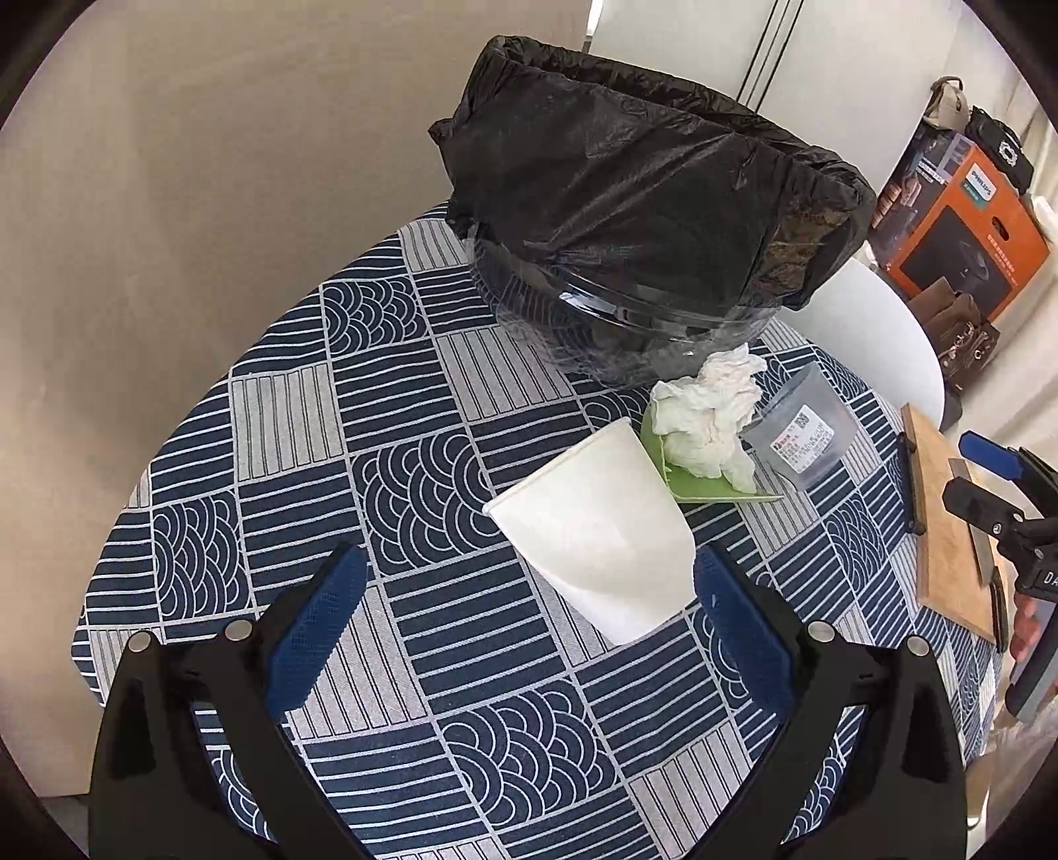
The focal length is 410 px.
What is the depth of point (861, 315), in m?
0.413
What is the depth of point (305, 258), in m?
0.461
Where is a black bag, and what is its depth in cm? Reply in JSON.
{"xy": [647, 219], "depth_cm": 13.6}
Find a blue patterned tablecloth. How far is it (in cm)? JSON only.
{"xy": [410, 424], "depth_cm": 23.5}
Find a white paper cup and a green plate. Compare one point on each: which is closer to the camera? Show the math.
White paper cup: at (598, 530), depth ≈ 16.9 cm
Green plate: at (700, 490), depth ≈ 21.8 cm
Compare the depths: 16.9 < 21.8
Closer: white paper cup
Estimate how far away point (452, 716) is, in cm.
15.8
